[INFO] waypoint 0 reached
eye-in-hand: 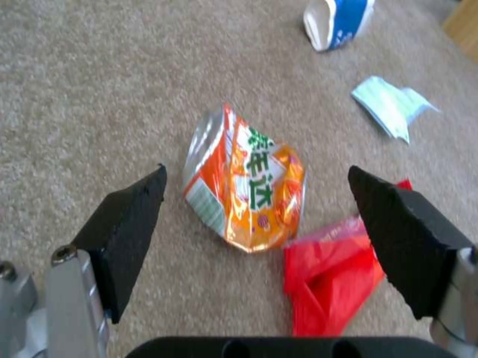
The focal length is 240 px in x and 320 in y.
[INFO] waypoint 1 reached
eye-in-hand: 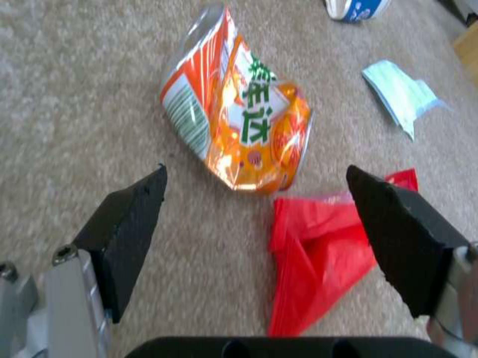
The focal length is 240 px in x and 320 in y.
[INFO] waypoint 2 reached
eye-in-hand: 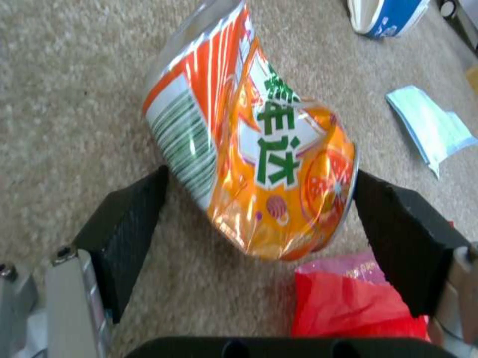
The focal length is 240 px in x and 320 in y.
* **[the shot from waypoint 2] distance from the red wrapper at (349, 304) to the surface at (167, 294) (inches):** 4
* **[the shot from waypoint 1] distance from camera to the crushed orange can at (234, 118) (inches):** 7
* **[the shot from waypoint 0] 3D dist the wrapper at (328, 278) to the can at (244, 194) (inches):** 3
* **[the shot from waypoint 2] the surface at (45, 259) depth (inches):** 3
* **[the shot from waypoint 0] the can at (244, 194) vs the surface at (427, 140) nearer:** can at (244, 194)
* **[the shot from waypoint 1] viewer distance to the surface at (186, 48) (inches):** 5
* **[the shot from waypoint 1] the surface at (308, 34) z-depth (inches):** 13
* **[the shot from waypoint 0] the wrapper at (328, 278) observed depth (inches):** 8
